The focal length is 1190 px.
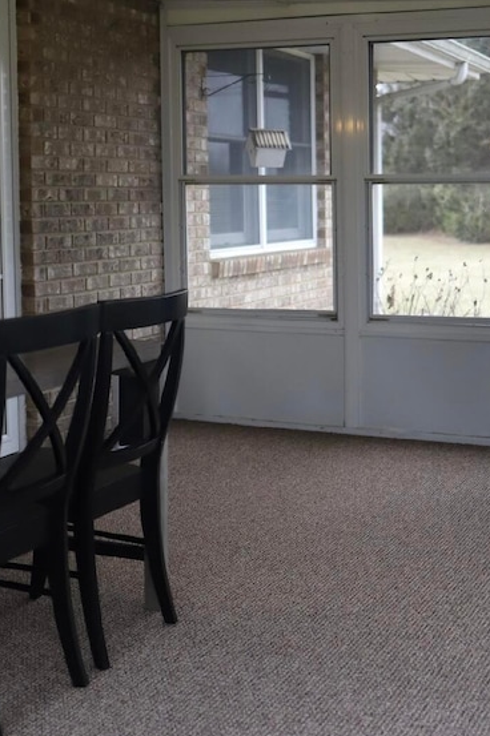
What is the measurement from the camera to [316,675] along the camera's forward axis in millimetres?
3474

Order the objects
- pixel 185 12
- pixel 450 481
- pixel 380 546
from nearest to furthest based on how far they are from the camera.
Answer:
pixel 380 546 → pixel 450 481 → pixel 185 12

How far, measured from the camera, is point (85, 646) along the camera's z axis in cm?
374

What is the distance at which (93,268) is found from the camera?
6342 mm

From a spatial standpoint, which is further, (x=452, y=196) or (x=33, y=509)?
(x=452, y=196)

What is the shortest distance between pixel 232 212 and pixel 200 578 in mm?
3084

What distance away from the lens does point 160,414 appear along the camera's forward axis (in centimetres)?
370

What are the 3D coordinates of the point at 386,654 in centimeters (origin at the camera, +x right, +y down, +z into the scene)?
(42, 85, 362)

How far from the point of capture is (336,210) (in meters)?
6.64

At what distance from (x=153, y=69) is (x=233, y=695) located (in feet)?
14.4

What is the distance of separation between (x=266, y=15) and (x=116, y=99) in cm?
99

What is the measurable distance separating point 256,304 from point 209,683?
12.2 ft

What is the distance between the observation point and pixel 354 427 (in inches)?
265

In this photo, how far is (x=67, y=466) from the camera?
3.31m

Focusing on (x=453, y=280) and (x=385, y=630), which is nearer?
(x=385, y=630)

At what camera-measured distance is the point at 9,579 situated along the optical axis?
4.40 m

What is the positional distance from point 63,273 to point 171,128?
134 cm

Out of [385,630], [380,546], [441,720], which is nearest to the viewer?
[441,720]

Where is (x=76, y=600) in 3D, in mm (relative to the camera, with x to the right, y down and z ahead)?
(-574, 790, 4147)

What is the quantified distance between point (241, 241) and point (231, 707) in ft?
13.2

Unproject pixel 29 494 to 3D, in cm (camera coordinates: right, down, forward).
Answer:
(-57, 33, 318)

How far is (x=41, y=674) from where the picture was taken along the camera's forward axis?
138 inches
